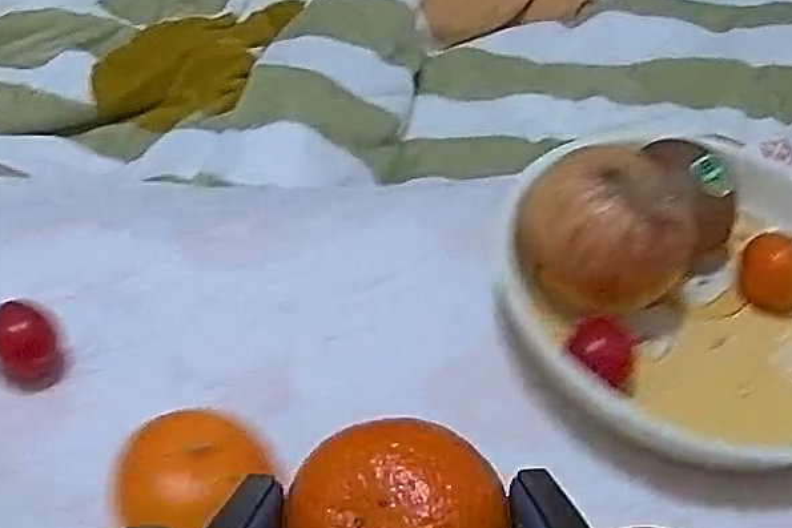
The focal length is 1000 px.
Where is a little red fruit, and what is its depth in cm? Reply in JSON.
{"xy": [21, 333], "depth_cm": 36.5}
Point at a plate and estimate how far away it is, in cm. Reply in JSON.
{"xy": [776, 194], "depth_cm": 47.8}
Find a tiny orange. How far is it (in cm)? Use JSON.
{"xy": [776, 266], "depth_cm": 43.0}
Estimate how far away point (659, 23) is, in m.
0.988
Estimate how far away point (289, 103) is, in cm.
75.5
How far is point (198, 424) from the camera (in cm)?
32.1
